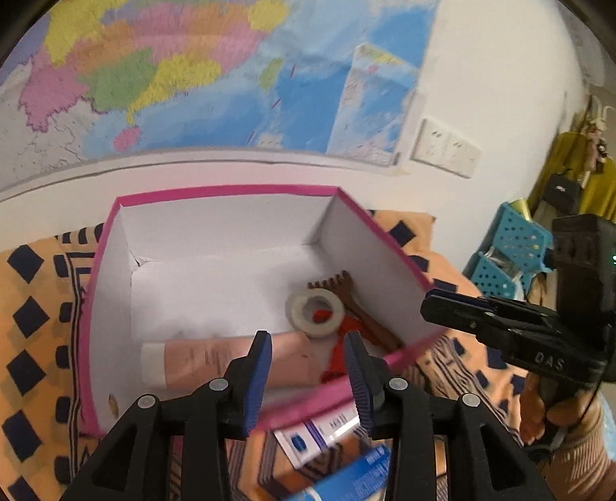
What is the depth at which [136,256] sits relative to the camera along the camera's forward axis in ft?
0.872

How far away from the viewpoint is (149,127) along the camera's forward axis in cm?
22.1

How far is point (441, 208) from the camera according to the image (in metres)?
0.543

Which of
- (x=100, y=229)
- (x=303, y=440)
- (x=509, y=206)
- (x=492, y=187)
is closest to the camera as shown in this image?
(x=303, y=440)

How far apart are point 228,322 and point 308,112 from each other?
28.0 centimetres

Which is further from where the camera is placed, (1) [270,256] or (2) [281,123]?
(1) [270,256]

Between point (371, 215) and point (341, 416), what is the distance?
1.085 ft

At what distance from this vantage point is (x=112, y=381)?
0.119 metres

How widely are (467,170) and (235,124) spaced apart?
1.719 ft

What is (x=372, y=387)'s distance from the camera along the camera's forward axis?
72mm

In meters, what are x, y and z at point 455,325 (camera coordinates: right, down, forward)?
(0.095, 0.046, 0.133)

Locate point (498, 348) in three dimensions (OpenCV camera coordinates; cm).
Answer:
(11.0, 5.3, 10.3)

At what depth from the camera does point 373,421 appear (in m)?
0.060

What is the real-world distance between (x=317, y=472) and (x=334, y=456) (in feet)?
0.077

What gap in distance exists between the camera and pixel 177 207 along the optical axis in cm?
25.7

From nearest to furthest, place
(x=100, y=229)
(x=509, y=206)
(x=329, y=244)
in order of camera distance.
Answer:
1. (x=100, y=229)
2. (x=329, y=244)
3. (x=509, y=206)

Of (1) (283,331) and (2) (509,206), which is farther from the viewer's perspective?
(2) (509,206)

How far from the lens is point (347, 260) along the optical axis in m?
0.343

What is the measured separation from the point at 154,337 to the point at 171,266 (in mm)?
106

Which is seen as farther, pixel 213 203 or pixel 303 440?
pixel 213 203

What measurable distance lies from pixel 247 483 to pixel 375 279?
0.853ft

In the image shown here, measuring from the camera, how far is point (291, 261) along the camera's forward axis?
35.4 centimetres

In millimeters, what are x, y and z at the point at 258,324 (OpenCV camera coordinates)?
(-55, 81, 260)
